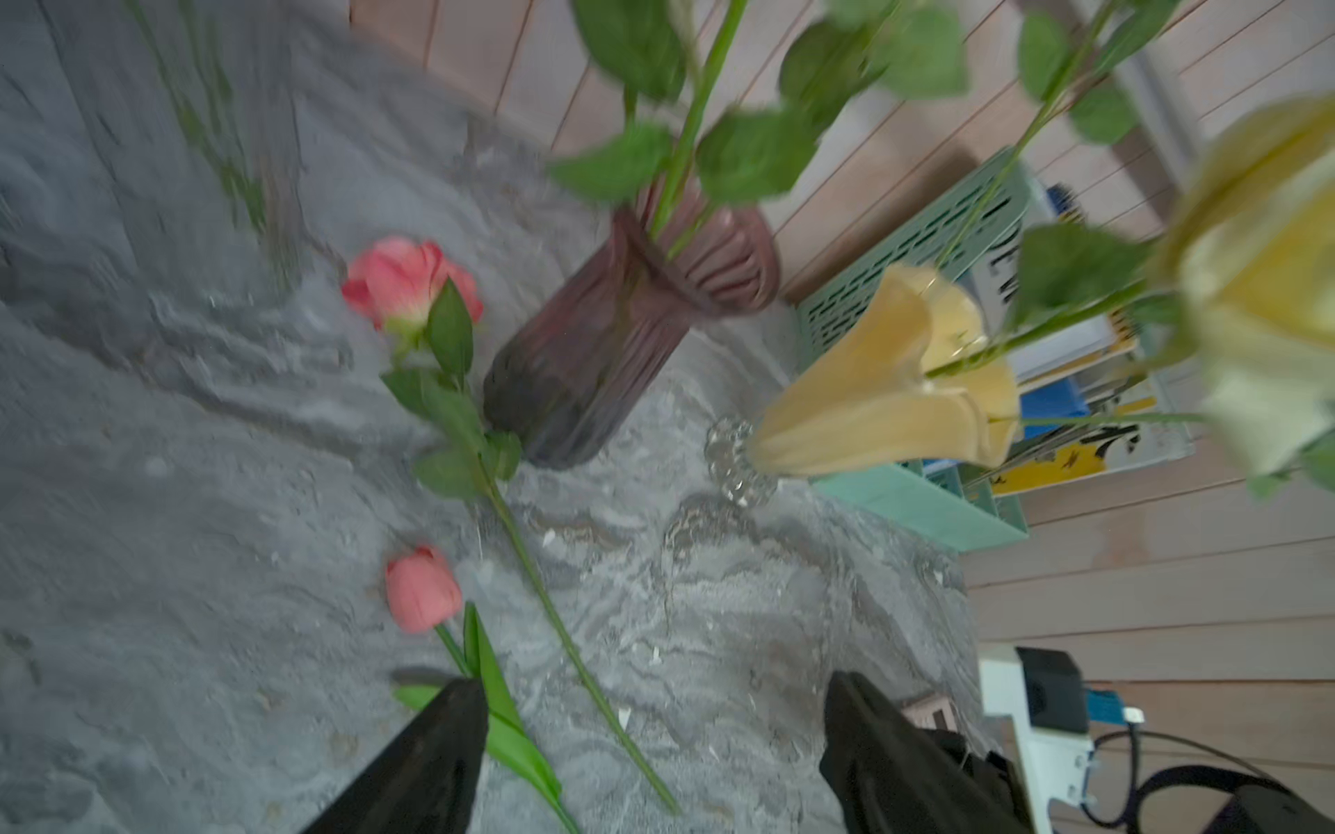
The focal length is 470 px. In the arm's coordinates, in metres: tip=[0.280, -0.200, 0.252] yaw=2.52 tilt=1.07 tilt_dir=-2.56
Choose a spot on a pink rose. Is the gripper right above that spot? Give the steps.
Pink rose: at (447, 412)
Going straight down, the gripper lands at: (426, 693)
Offset right in the image ≈ -0.029 m (measured in the arm's xy plane; from this camera angle, the point appears right of the landing spot)
Offset up in the image ≈ 0.143 m
Image right, in the arm's axes = (cos(yaw), sin(yaw)) = (cos(2.52), sin(2.52)) = (-0.813, 0.582)
Image up, in the arm's axes = (-sin(yaw), cos(yaw)) = (-0.582, -0.813)
Move = offset right × image right + offset up × image up = -0.029 × (-0.813, 0.582) + 0.143 × (-0.582, -0.813) = (-0.060, -0.133) m
New position = tip + move = (0.280, -0.200) + (-0.060, -0.133) = (0.220, -0.333) m
Distance to move = √((-0.060)² + (-0.133)²) = 0.146 m
Lined up (within 0.02 m)? 0.146 ≥ 0.02, so no
